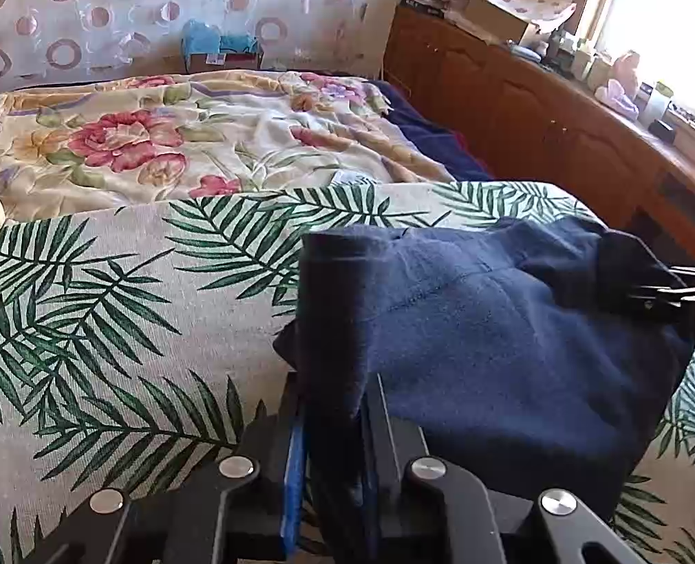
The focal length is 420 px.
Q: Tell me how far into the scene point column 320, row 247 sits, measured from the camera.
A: 3.6 in
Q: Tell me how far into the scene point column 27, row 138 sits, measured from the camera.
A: 27.5 in
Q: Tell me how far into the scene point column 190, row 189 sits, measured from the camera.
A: 27.2 in
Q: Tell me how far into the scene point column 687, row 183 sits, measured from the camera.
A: 36.2 in
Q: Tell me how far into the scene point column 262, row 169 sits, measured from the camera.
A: 30.9 in
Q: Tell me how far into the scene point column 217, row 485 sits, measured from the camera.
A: 2.8 in
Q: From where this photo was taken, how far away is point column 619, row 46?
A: 52.8 in
